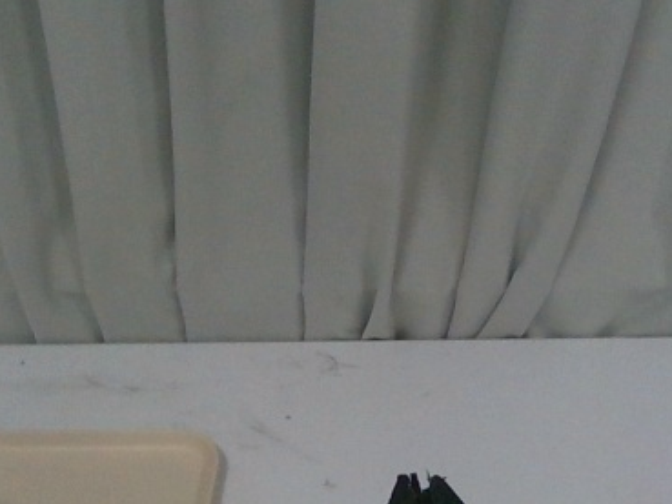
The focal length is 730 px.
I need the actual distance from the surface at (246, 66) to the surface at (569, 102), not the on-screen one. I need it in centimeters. My estimate is 21.8 centimeters.
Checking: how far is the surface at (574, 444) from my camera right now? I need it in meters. It's 0.508 meters away.
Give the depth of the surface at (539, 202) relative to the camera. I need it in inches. Depth: 21.5 inches.
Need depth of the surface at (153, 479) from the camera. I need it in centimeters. It's roughly 47.0 centimeters from the lens.
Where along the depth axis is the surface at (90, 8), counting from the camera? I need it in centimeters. The surface at (90, 8) sits about 46.3 centimeters away.
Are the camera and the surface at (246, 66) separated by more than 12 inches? yes
